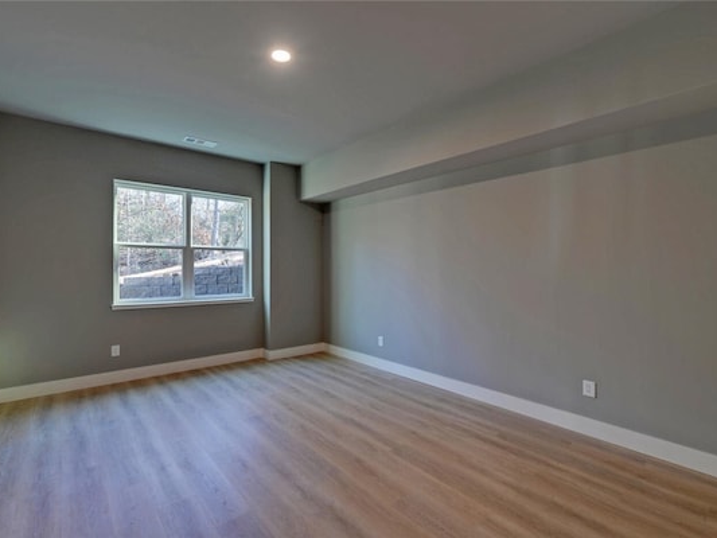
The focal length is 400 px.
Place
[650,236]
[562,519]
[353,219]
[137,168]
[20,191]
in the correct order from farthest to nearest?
[353,219] → [137,168] → [20,191] → [650,236] → [562,519]

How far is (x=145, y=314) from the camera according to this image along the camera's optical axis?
14.9ft

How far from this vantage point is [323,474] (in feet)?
8.19

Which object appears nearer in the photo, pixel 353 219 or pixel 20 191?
pixel 20 191

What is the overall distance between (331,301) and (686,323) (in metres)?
4.01

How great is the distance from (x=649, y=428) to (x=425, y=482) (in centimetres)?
169

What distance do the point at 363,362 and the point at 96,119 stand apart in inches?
161

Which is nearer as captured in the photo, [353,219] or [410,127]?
[410,127]

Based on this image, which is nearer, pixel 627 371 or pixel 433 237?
pixel 627 371

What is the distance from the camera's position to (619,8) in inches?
91.8

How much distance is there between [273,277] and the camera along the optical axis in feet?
17.9

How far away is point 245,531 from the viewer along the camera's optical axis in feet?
6.32

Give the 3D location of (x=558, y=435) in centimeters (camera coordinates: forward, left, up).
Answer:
(317, -154, -129)

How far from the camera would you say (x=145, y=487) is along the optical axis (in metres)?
2.27

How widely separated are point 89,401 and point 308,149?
359cm

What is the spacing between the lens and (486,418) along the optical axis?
346 centimetres

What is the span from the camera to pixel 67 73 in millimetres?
2853

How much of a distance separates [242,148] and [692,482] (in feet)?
16.2

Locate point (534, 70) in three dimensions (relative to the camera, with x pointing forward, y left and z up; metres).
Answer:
(2.98, -1.27, 1.45)

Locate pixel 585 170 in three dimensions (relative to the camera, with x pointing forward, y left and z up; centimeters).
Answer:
(323, -177, 78)

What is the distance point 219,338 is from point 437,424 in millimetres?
3110

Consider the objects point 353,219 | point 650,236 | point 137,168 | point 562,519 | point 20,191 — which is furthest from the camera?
point 353,219

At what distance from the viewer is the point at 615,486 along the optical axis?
2434mm
